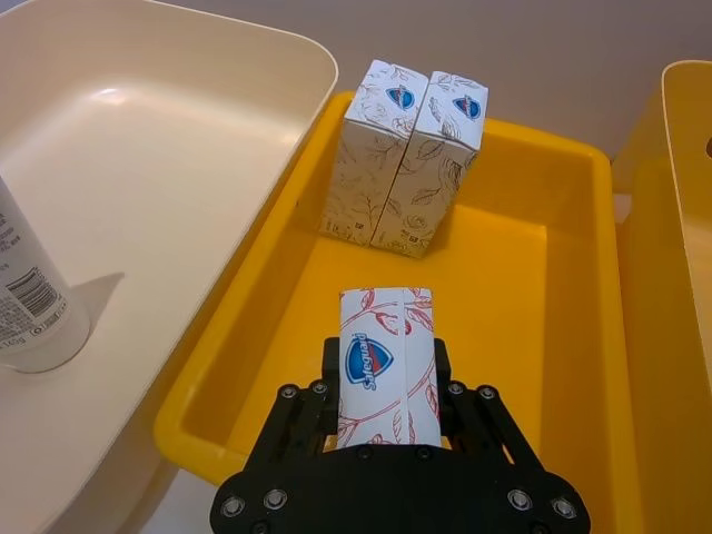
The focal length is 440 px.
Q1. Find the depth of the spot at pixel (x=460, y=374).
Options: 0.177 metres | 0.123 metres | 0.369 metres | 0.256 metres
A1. 0.256 metres

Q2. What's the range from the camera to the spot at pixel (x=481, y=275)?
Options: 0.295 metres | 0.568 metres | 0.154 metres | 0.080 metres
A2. 0.295 metres

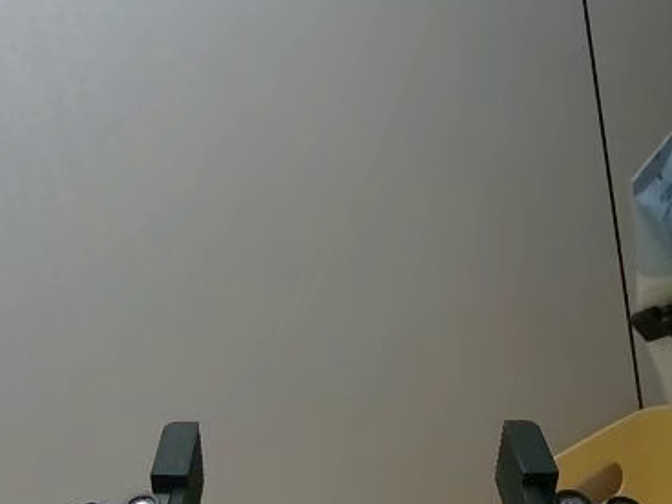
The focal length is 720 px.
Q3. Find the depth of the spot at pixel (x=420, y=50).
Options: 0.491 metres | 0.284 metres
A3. 0.491 metres

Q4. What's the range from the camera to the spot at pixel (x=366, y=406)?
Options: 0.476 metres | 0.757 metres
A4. 0.476 metres

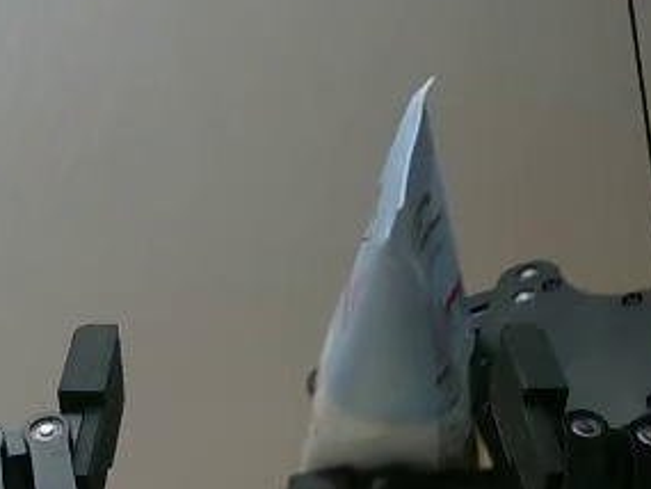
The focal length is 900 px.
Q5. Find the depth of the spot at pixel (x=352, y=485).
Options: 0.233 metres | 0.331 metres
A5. 0.233 metres

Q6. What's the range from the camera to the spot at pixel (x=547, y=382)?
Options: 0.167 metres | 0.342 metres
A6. 0.167 metres

